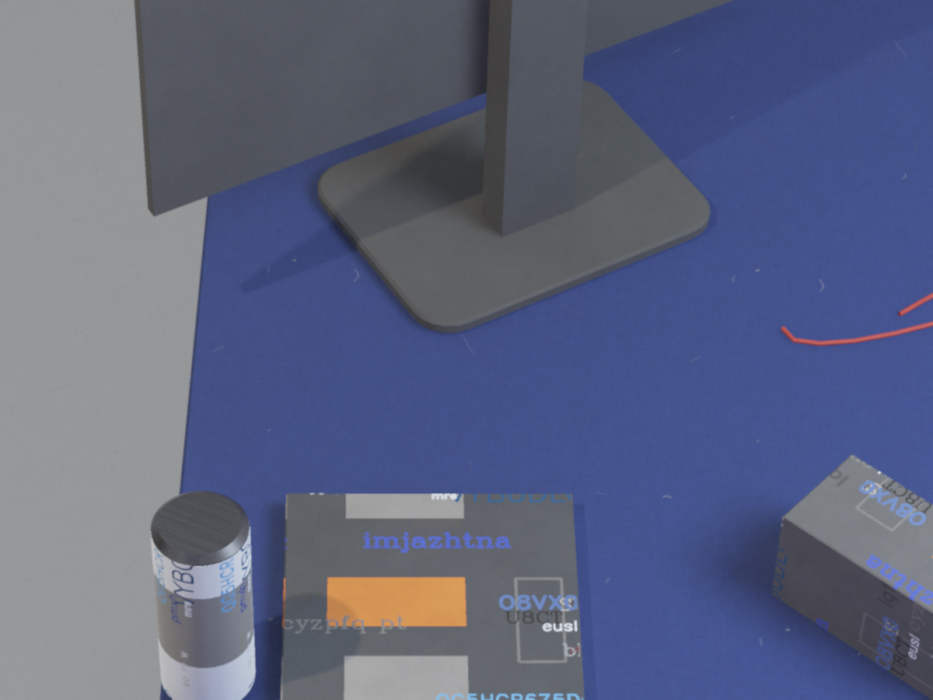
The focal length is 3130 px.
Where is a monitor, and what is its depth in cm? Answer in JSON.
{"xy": [443, 183], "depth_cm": 205.0}
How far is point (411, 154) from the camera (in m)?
2.069
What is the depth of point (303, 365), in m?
1.944
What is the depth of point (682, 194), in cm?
204.8
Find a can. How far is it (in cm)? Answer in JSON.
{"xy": [204, 596], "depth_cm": 167.6}
